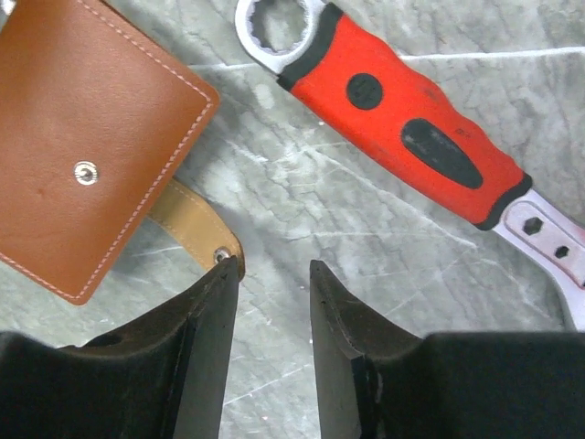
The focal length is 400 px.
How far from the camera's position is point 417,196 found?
17.7cm

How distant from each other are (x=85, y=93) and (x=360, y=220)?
0.394 feet

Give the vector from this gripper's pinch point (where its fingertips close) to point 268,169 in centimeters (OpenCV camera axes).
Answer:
(-0.3, -3.9, 2.1)

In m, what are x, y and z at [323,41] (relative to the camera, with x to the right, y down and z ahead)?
(0.011, -0.063, 0.141)

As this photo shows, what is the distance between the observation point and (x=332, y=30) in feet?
0.46

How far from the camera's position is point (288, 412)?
8.59 inches

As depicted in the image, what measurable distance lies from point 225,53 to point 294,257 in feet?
0.30

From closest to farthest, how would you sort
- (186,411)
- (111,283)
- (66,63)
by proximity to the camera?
(186,411) → (66,63) → (111,283)

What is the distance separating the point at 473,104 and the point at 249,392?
0.18 metres

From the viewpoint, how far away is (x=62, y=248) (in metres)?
0.15

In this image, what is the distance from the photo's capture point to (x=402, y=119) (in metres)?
0.15

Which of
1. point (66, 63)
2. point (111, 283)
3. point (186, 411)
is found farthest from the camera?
point (111, 283)

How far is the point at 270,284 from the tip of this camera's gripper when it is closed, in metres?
0.04

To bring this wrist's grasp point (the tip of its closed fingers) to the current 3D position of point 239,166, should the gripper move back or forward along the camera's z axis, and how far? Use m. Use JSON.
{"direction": "forward", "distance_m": 0.020}

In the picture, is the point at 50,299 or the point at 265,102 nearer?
the point at 265,102

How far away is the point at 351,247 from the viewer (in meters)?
0.18

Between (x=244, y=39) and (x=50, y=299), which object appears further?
(x=50, y=299)

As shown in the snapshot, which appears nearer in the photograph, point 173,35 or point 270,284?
point 173,35

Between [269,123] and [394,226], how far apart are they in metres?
0.07

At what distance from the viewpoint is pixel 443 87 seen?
0.530 ft

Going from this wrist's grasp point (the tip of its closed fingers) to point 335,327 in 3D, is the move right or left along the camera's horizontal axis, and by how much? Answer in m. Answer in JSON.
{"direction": "right", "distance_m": 0.017}

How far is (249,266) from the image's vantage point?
0.19 meters

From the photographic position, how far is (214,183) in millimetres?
171

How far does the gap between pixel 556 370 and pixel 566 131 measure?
17.6cm

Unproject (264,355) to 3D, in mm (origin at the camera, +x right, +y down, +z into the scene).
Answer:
(-14, 70, 204)

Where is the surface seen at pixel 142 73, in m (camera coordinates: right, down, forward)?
(-0.051, -0.049, 0.133)

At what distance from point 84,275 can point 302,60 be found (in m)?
0.12
